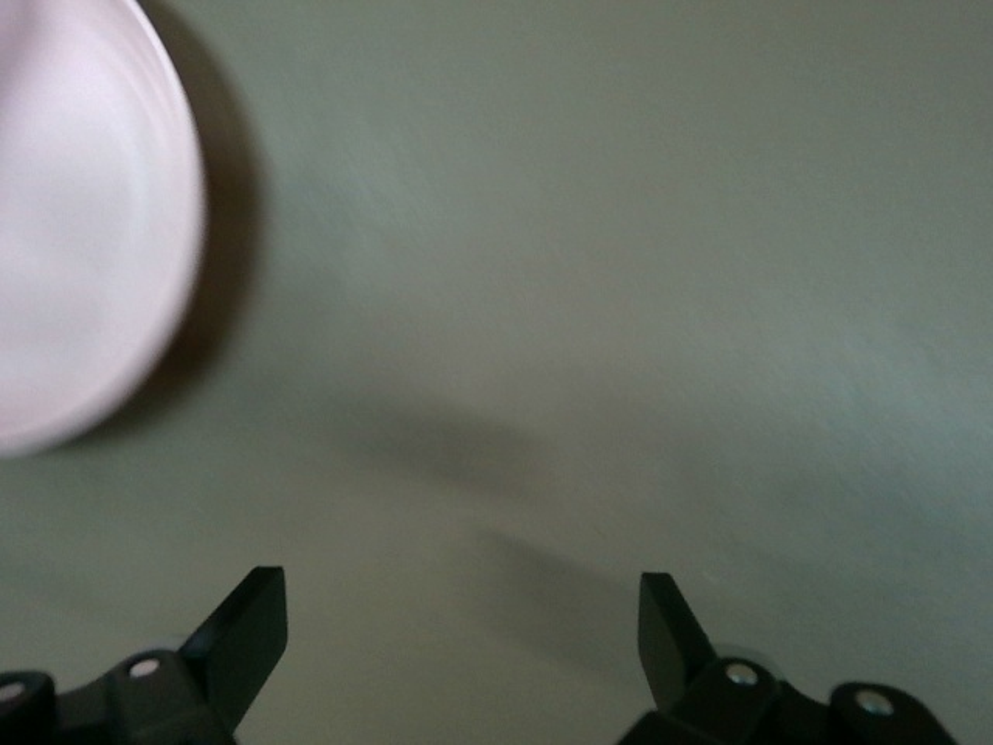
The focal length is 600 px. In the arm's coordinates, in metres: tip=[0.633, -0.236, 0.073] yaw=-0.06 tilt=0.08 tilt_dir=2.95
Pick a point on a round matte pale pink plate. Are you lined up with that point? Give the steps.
Round matte pale pink plate: pixel (101, 174)
Spot straight below the gripper: (490, 520)
Gap right in the image ≈ -0.148 m
Gap up in the image ≈ 0.139 m
Image right, in the arm's axes = (cos(yaw), sin(yaw)) = (cos(-0.06), sin(-0.06)) = (0.998, -0.060)
Image up, in the arm's axes = (-sin(yaw), cos(yaw)) = (0.060, 0.998)
Move = gap right · image right + gap up · image up = -0.148 · (0.998, -0.060) + 0.139 · (0.060, 0.998) = (-0.139, 0.148) m
New position = tip + move = (0.633, -0.236) + (-0.139, 0.148) = (0.494, -0.088) m
Distance to move = √((-0.139)² + 0.148²) = 0.203 m
Lined up (within 0.02 m)? 0.203 ≥ 0.02, so no
